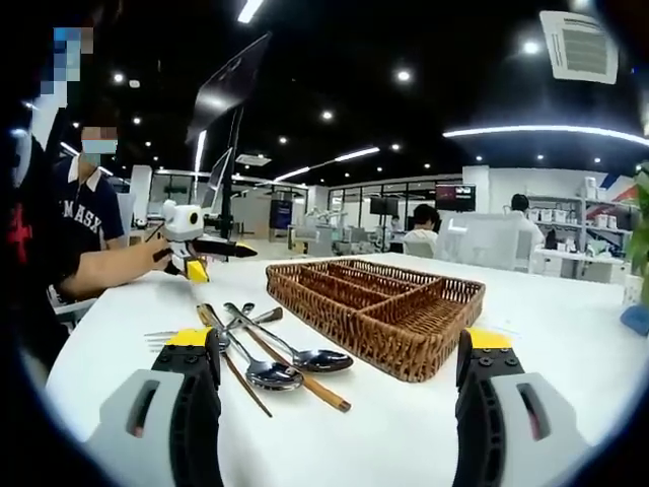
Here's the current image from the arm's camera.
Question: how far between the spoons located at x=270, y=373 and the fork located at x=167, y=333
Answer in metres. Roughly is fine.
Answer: 0.16m

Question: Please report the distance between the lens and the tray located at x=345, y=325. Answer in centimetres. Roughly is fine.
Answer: 23cm

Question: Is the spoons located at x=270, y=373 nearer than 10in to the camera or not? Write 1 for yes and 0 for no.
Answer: 1

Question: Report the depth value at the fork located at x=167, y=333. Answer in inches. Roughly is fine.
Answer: 7in

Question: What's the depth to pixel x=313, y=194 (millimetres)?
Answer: 5585mm

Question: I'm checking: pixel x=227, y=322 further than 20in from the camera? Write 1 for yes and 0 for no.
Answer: 0

